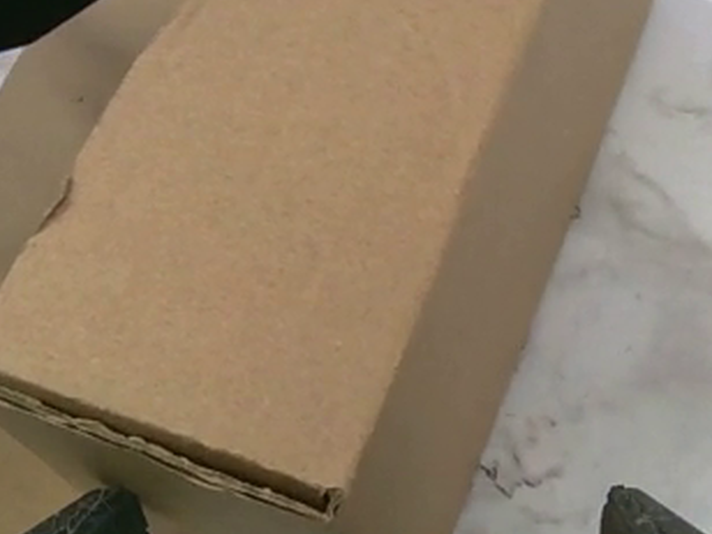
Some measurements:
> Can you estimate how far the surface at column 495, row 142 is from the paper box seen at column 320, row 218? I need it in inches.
1.1 in
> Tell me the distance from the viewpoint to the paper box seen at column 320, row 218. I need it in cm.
12.5 cm
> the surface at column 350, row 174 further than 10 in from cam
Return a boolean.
false
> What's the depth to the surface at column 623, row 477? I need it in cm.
19.0 cm
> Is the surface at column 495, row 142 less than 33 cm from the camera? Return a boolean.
true
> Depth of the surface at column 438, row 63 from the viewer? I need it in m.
0.135 m
